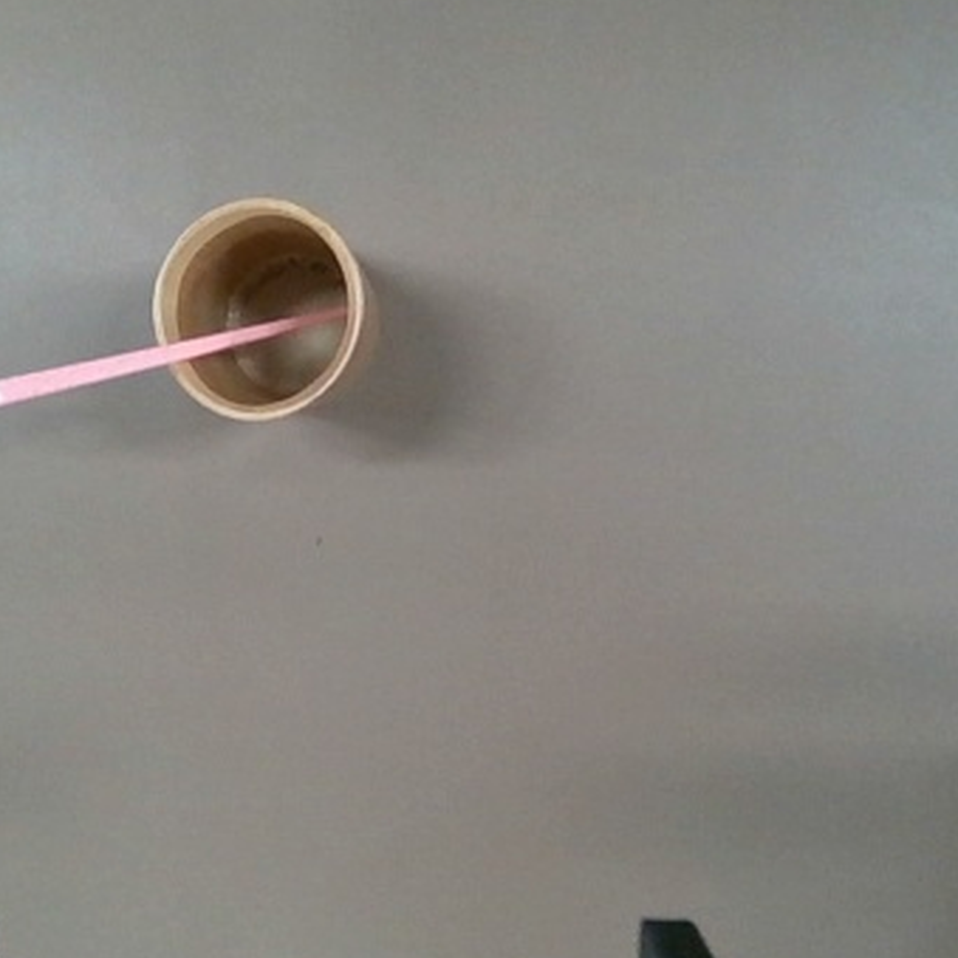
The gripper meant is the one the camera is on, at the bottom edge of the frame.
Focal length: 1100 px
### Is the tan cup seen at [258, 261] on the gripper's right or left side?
Left

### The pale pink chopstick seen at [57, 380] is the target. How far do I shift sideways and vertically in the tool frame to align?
Left by 104mm, up by 92mm

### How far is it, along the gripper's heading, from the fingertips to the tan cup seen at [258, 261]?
337mm

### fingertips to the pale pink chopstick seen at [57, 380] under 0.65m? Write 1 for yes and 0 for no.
1

